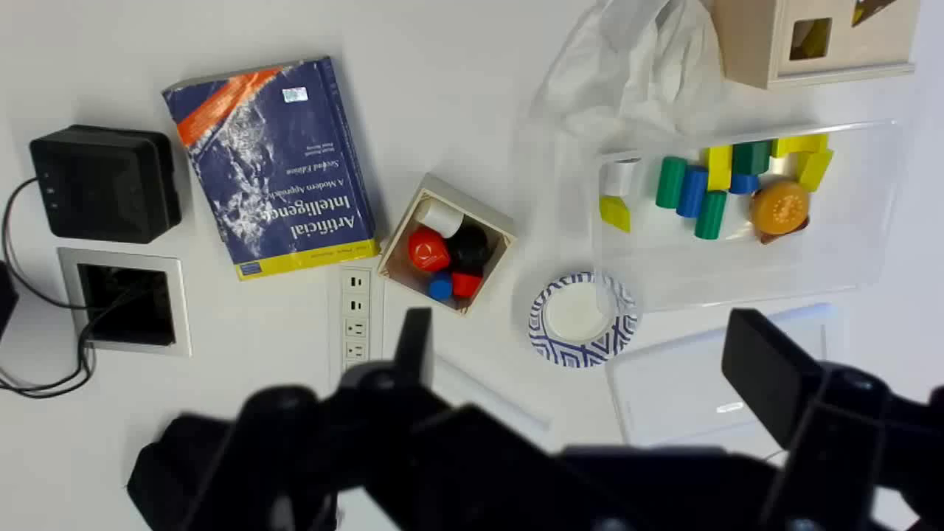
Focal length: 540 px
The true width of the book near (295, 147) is 190mm.
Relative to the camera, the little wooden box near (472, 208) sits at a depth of 690mm.
